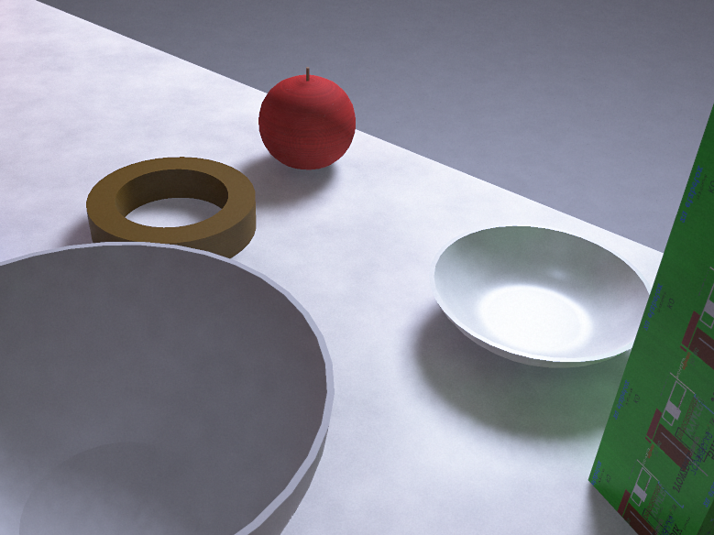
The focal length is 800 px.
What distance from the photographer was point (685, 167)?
2043 millimetres

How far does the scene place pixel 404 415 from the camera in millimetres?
428

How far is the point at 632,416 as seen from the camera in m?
0.36

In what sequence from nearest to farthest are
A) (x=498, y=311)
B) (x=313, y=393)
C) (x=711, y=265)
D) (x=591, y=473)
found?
(x=711, y=265) → (x=313, y=393) → (x=591, y=473) → (x=498, y=311)

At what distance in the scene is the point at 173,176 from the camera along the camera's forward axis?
0.58m

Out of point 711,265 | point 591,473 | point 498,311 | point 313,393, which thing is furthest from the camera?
point 498,311

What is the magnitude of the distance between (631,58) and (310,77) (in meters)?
2.30

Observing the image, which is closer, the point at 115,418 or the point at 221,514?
the point at 221,514

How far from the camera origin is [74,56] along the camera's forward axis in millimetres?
796

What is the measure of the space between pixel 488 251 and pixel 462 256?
0.02 m

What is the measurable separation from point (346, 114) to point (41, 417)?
1.040 ft

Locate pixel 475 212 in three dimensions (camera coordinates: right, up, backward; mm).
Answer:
(88, 40, -595)

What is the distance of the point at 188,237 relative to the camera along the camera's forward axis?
510mm

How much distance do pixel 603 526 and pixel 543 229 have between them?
0.21 meters

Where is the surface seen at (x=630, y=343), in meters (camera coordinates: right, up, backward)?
(0.149, -0.041, -0.438)

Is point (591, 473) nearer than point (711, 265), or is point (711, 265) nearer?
point (711, 265)

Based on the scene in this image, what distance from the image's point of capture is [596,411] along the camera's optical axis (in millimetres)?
436

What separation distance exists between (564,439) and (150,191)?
1.106ft

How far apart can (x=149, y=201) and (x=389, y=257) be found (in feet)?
0.60

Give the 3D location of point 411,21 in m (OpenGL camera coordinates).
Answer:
(0.193, 0.864, -2.821)

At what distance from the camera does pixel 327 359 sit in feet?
1.10

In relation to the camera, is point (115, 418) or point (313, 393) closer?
point (313, 393)

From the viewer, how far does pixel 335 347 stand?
18.44 inches
